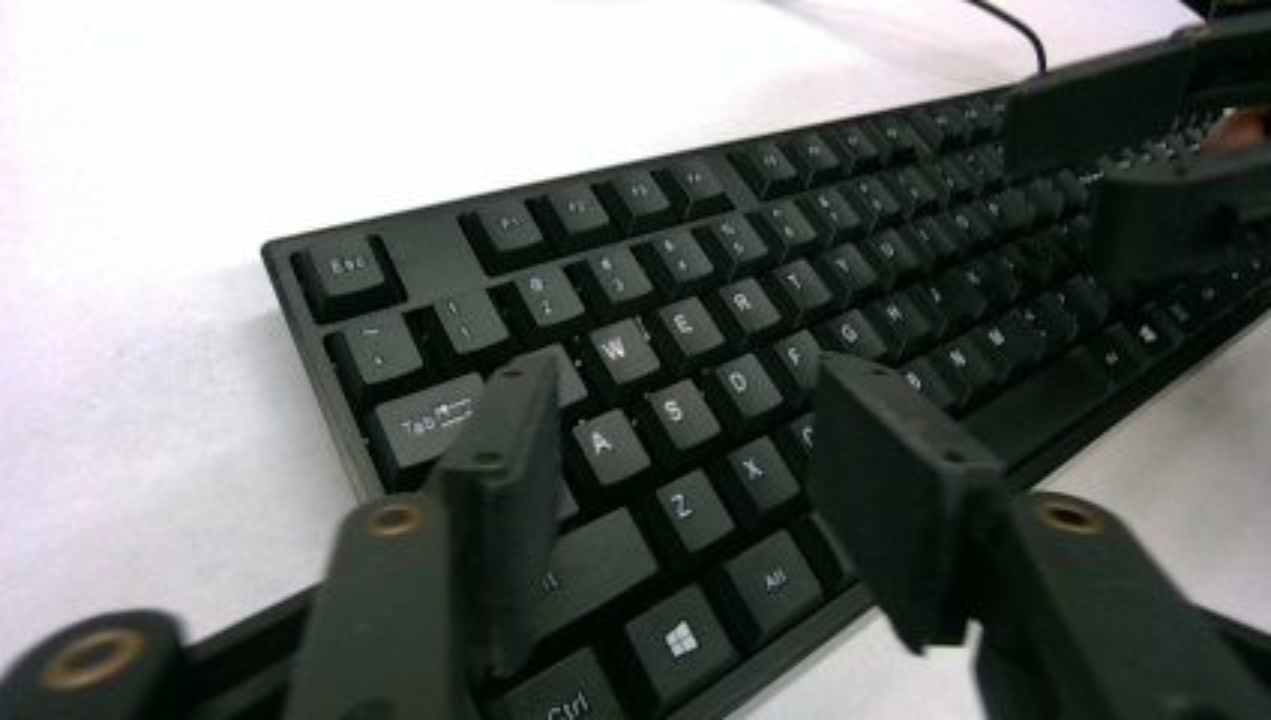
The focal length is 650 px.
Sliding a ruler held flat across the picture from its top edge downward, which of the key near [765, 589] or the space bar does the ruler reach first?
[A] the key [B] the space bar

[B]

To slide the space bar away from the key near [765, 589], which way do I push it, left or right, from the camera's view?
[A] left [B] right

[B]

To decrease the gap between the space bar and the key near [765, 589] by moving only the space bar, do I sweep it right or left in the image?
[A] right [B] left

[B]

